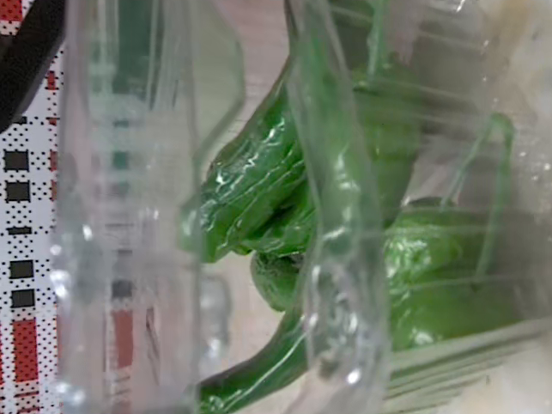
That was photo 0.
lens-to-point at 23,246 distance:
0.682 m
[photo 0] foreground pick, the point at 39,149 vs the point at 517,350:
the point at 517,350
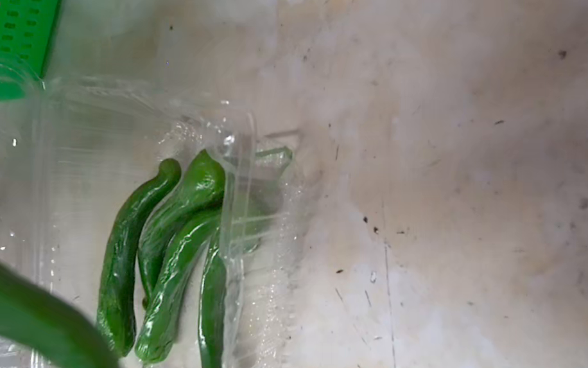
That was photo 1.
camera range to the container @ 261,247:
0.196 m
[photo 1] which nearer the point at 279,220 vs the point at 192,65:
the point at 279,220
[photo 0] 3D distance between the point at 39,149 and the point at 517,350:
0.632 m
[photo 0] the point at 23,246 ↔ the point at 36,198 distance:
0.051 m
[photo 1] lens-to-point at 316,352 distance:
0.179 m
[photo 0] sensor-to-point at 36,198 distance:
0.678 m
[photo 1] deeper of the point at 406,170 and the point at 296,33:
the point at 296,33
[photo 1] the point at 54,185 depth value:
0.311 m
